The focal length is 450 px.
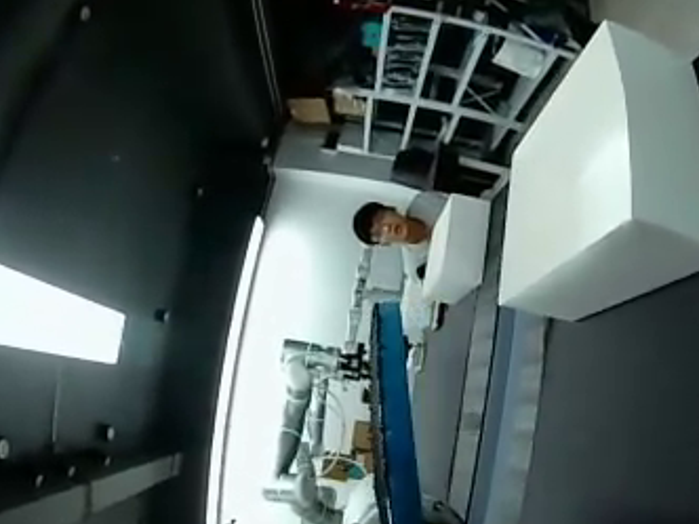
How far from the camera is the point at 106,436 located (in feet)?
11.129

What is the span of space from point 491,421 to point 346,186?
4329 mm

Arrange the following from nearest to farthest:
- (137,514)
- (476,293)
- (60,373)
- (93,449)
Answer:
(476,293)
(60,373)
(93,449)
(137,514)

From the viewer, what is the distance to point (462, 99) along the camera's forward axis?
13.749ft

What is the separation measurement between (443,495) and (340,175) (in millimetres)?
4235

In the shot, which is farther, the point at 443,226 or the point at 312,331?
the point at 312,331

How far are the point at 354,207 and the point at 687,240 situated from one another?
15.713 ft

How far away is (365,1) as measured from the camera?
113.16 inches

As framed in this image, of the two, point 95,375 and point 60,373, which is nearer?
point 60,373

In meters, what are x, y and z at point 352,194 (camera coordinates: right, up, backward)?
(0.024, 0.788, -5.128)

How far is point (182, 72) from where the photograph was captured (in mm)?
3687

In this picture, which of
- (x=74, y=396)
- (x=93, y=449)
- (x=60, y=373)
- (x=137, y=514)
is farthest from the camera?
(x=137, y=514)

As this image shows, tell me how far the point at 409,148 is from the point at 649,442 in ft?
14.721

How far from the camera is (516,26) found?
113.49 inches

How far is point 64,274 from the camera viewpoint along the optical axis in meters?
2.811

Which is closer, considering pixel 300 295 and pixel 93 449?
pixel 93 449

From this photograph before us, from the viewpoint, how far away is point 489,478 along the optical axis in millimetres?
950

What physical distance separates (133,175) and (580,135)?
12.563 ft

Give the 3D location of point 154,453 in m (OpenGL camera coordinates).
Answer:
(-2.119, -1.855, -4.020)

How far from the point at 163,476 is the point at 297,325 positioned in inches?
85.98

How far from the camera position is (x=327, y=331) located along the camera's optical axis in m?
4.706

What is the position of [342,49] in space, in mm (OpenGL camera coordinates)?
(-117, 1793, -3406)

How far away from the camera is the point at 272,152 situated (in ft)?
17.331
